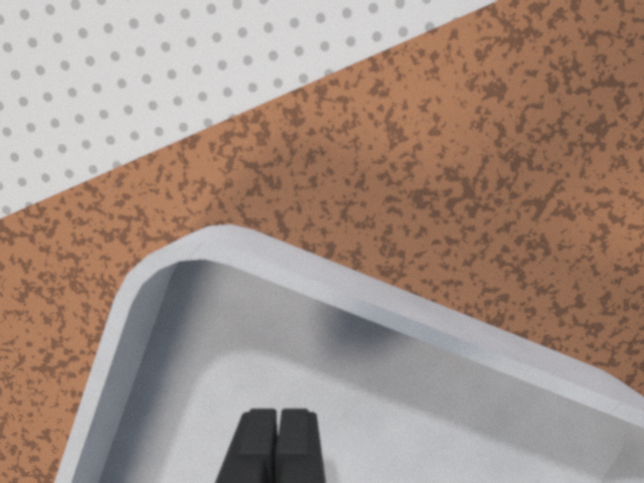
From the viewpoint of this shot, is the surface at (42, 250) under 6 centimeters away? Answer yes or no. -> no
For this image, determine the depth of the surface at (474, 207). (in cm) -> 13.2
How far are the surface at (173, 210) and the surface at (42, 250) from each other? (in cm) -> 5.0
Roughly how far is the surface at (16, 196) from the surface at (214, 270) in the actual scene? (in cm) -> 7.4
